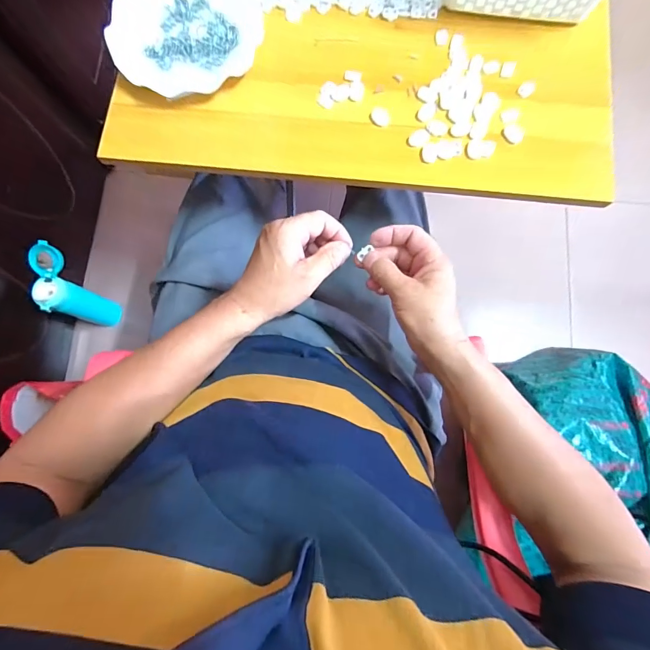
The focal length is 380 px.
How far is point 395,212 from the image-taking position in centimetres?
53.4

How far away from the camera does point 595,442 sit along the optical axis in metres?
0.576

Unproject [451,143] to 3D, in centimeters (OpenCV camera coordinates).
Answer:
(14.5, -20.8, 43.1)

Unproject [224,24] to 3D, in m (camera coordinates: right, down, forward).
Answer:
(-0.125, -0.375, 0.470)

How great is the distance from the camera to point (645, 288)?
1278 millimetres

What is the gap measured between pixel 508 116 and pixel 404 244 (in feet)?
0.719

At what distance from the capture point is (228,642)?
149 mm

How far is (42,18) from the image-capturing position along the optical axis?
693 mm

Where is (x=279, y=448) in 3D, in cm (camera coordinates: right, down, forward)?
(-3.4, 9.2, 28.0)

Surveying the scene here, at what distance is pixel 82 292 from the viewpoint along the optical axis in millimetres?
791

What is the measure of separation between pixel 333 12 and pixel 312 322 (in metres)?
0.395

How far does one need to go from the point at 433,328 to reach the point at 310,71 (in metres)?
0.351

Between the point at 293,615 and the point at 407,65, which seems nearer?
the point at 293,615

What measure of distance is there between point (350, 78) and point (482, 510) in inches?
19.80

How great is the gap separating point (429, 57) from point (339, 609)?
21.79 inches

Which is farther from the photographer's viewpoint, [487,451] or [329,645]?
[487,451]

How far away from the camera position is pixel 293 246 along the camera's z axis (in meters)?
0.344

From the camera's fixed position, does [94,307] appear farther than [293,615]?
Yes

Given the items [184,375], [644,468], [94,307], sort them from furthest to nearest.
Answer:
[94,307], [644,468], [184,375]

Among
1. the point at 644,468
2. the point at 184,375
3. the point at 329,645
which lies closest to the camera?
the point at 329,645

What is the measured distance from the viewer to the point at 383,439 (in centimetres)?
32.4

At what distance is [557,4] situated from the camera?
43.5cm

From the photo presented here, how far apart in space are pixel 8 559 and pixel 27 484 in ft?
0.312
